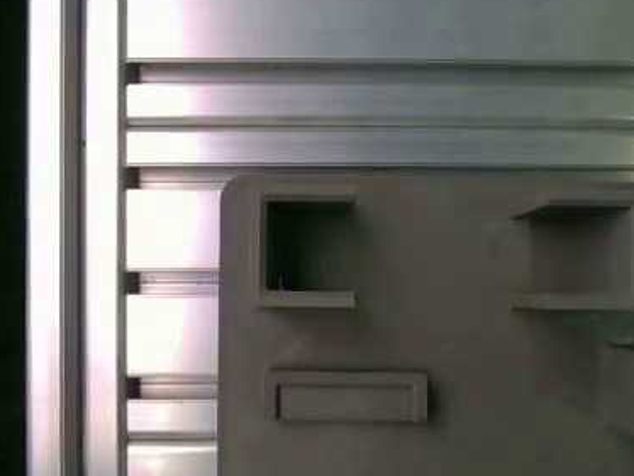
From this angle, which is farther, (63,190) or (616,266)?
(63,190)

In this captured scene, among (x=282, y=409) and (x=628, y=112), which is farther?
(x=628, y=112)

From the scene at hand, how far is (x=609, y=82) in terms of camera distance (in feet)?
0.865

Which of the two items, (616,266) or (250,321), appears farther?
(250,321)

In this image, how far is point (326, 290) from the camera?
248 mm

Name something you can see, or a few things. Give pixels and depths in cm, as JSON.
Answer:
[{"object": "matte grey moulded tray", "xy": [506, 427], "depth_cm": 24.6}, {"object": "ribbed aluminium table", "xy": [455, 19], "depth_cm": 26.3}]

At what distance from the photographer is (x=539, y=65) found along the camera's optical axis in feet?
0.860

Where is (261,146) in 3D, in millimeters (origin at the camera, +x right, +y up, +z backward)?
(-21, 35, -259)

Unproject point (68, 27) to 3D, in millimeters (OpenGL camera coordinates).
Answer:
(-96, 81, -263)

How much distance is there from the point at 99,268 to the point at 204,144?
6.2 cm

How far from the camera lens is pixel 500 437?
0.246m

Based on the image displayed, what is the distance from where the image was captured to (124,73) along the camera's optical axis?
10.31 inches

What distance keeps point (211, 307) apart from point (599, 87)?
0.567 ft

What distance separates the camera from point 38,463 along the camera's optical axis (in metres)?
0.249

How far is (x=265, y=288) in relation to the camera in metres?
0.211

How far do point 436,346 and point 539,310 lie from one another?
41mm

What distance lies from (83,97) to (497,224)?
16.5 cm

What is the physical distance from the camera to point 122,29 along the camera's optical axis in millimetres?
263
